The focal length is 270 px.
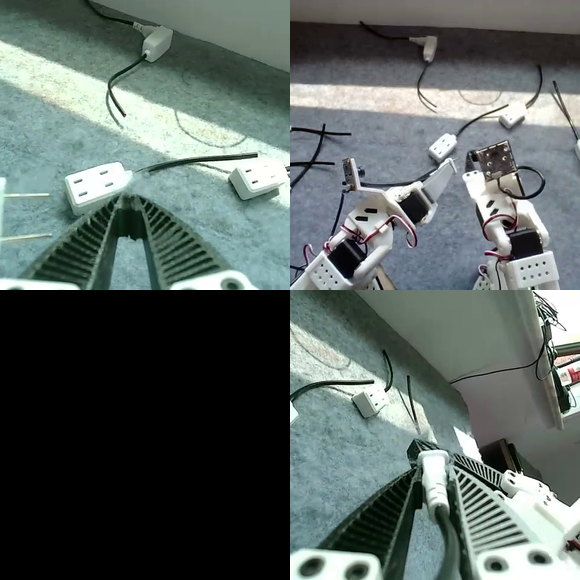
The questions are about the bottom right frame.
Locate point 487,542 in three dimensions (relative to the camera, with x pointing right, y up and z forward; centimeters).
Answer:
(1.6, -3.3, 8.3)

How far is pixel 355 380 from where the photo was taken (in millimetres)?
316

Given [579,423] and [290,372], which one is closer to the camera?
[290,372]

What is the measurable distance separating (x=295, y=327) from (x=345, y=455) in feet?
0.45

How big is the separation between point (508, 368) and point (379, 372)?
0.47m

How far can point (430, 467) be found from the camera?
0.413 ft

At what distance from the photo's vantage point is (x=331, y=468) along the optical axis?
23.9 centimetres

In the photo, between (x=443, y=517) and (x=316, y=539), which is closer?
(x=443, y=517)

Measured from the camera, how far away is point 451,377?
0.73 meters

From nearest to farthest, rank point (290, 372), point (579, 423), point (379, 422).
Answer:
point (290, 372) → point (379, 422) → point (579, 423)

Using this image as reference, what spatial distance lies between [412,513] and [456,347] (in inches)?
23.31

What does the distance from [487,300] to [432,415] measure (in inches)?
10.46

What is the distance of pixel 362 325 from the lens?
39.5cm

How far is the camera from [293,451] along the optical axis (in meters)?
0.21

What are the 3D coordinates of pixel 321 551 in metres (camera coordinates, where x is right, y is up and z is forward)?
(-0.031, -0.032, 0.076)

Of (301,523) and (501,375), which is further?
(501,375)

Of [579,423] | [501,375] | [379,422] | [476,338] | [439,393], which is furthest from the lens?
[579,423]

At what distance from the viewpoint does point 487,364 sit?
721 mm

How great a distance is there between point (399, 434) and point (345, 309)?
18.2 cm

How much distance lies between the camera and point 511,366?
2.453ft

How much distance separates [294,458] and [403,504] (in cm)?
14.3

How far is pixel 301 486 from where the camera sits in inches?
8.11

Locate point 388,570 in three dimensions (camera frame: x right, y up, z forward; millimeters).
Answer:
(-13, -38, 77)
